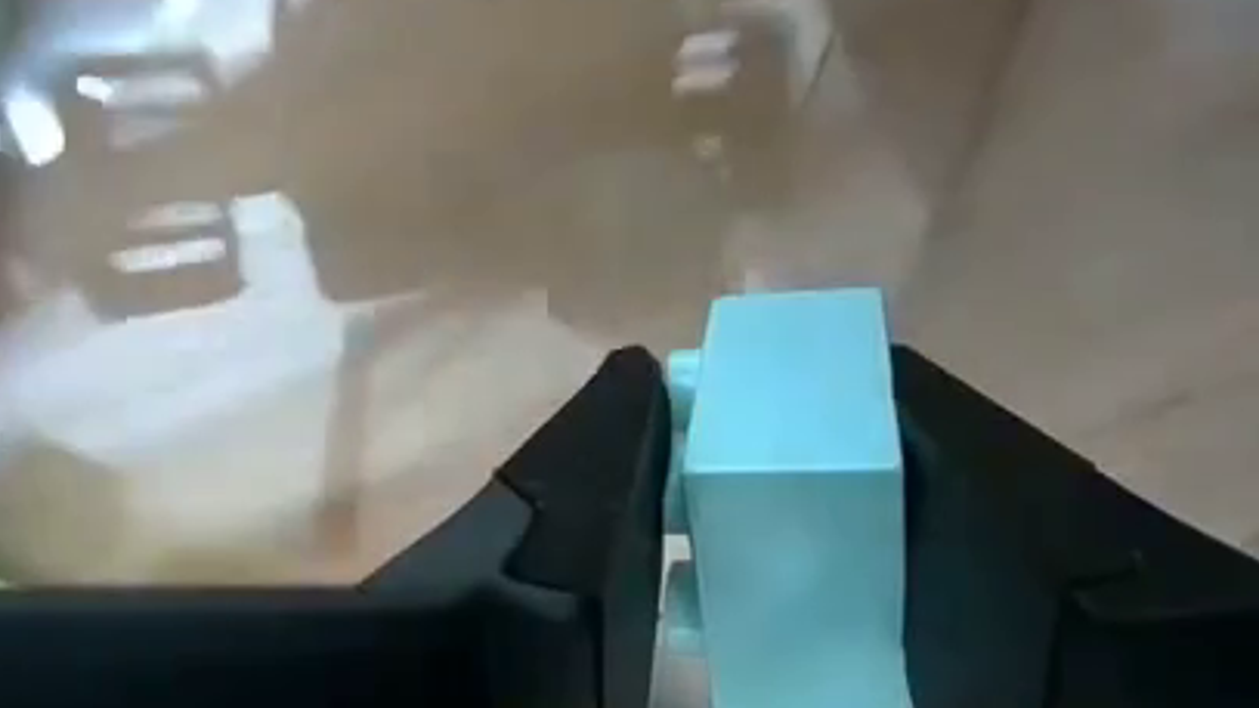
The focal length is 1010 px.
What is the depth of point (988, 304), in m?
0.161
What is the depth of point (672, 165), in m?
0.141
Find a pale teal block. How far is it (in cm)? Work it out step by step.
Position in the image: (790, 493)
Edges: (687, 519), (903, 509)
Size in the image = √((903 - 687)² + (519 - 509)²) = 216 px
Real size ≈ 1.8 cm
Distance from the camera = focal length × real size / size in the image = 1010 × 1.8 / 216 = 8.4 cm
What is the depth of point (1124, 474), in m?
0.178
